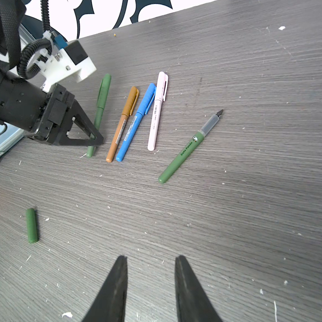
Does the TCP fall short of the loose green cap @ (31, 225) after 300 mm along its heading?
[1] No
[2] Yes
1
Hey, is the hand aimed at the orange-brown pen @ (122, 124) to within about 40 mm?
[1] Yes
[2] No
2
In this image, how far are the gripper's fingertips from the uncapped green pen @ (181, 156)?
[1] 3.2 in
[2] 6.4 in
2
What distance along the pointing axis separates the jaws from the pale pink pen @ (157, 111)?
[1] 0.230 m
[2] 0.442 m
1
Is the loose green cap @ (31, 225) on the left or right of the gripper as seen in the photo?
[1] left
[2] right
1
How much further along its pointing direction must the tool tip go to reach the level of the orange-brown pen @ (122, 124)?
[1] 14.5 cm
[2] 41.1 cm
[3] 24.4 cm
3
